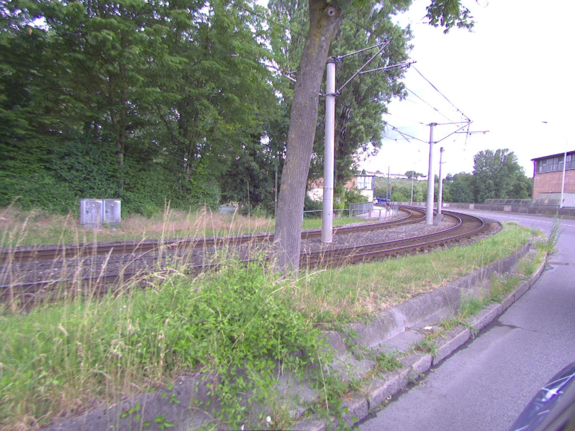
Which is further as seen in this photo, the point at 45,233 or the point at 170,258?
the point at 45,233

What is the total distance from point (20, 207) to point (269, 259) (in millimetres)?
11337

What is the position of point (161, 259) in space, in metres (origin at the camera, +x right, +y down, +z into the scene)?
(-3.01, 1.01, 8.37)

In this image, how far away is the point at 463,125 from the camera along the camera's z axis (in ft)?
76.4

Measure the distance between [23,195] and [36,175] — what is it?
0.91m

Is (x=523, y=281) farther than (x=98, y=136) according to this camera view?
No

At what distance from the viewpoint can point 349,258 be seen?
9.37m

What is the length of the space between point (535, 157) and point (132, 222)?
2690 inches

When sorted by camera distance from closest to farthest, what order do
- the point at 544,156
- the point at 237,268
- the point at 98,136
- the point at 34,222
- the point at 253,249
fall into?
the point at 253,249
the point at 237,268
the point at 34,222
the point at 98,136
the point at 544,156

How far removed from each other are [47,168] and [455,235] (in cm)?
1915

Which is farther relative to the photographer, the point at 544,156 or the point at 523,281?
the point at 544,156

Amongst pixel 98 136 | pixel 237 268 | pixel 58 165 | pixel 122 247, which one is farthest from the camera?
pixel 98 136

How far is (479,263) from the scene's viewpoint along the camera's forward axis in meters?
7.36

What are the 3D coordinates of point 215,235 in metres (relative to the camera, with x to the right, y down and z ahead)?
(-3.00, 0.78, 14.56)

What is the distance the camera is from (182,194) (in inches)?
766

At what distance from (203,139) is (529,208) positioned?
44.8 meters

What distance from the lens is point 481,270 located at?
20.7ft

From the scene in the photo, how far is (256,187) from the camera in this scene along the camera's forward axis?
32.1 meters

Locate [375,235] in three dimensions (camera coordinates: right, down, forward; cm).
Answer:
(394, 87, 1630)

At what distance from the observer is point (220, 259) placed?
9.14 metres

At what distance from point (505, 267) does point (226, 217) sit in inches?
483

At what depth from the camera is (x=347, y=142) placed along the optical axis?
28517 mm

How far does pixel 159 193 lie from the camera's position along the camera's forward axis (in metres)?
18.5
